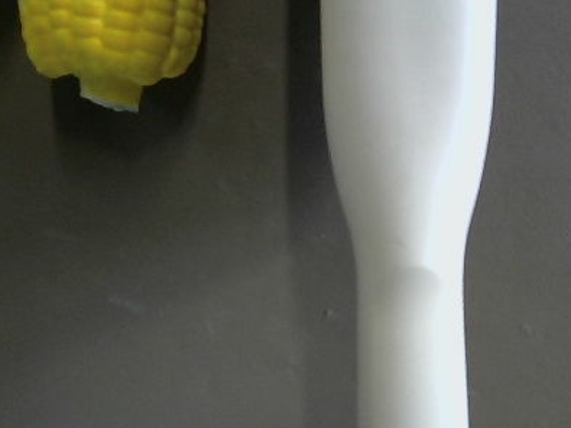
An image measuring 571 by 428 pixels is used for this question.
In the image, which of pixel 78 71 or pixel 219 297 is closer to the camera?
pixel 78 71

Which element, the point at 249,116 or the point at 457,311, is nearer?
the point at 457,311

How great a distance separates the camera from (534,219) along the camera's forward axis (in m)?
0.215

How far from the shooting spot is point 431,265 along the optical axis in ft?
0.397

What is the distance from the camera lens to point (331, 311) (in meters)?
0.233

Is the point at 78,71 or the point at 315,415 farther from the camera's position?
the point at 315,415

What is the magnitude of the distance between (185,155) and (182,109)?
0.016 meters

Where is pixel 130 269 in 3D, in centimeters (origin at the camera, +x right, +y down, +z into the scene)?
(-5.4, 1.9, 24.4)

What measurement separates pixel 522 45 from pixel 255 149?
9.4 cm

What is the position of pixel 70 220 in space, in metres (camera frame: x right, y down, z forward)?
(-0.075, 0.002, 0.245)

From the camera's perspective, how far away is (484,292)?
0.222 metres

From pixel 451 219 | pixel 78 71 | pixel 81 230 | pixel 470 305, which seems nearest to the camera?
pixel 451 219

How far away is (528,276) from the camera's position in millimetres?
219

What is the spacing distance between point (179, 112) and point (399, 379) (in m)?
0.139

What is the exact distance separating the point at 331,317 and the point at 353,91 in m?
0.122

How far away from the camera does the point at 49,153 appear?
0.241 m

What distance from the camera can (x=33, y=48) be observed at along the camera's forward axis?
191mm

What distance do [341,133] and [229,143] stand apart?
10.4cm

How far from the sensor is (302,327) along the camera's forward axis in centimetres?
23.6

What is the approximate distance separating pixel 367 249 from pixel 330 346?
4.62 inches

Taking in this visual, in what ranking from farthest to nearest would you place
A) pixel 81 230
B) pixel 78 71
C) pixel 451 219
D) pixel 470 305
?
pixel 81 230 > pixel 470 305 > pixel 78 71 > pixel 451 219

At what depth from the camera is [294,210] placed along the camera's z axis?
22.9cm

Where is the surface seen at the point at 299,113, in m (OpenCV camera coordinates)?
(0.005, -0.034, 0.222)
